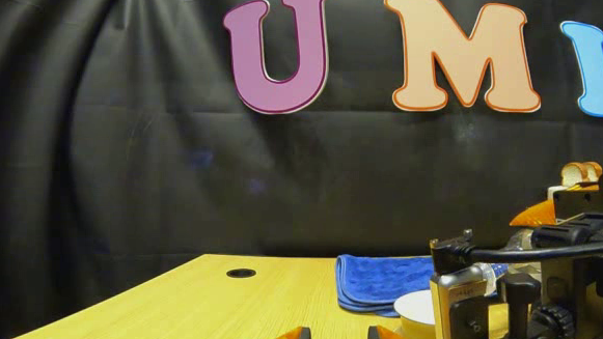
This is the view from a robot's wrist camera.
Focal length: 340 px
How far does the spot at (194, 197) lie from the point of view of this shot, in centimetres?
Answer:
70.6 centimeters
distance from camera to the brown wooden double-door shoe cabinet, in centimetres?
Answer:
I don't see any brown wooden double-door shoe cabinet in this image.
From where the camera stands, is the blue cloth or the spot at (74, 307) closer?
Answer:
the blue cloth
